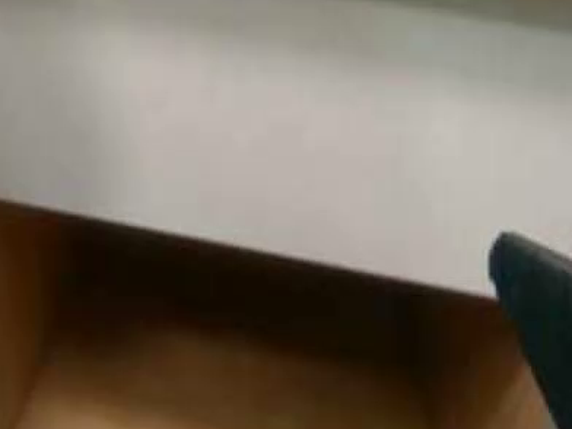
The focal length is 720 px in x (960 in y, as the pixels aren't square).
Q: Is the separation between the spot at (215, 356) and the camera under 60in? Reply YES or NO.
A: YES
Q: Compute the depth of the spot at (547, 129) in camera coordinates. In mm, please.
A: Depth: 423mm.
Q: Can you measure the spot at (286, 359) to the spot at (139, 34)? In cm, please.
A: Just about 37.8cm.
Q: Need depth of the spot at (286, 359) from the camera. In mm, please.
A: Roughly 718mm from the viewpoint.
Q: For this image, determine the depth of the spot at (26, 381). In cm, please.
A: It's roughly 60.4cm from the lens.
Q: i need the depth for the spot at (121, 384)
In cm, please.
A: I'd estimate 65.3cm.
